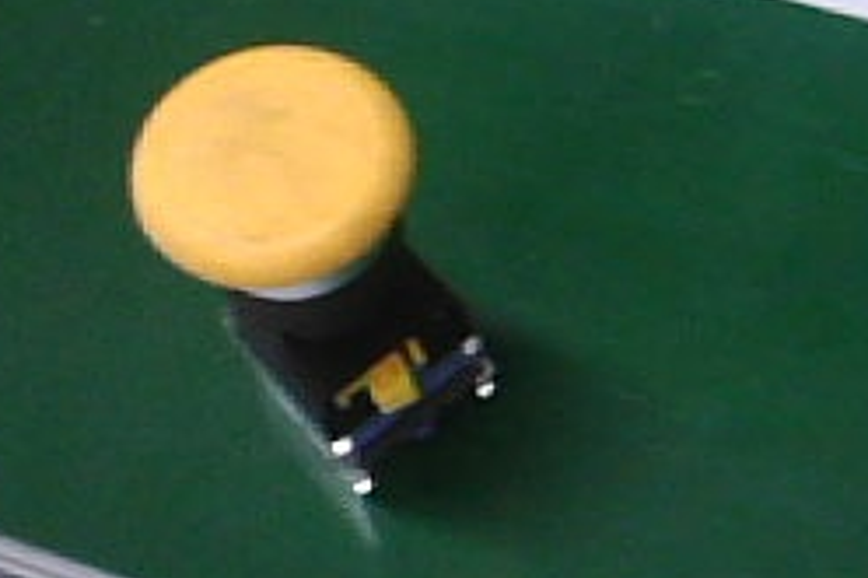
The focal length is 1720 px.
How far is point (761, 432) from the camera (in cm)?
29.0
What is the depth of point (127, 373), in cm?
30.0
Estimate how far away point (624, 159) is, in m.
0.32
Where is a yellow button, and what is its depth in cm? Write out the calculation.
Location: (274, 166)
Endpoints: (131, 168), (414, 168)
Apparent size = 414 - 131 = 283 px
Actual size ≈ 3.6 cm
Depth = focal length × actual size / apparent size = 1720 × 3.6 / 283 = 21.9 cm
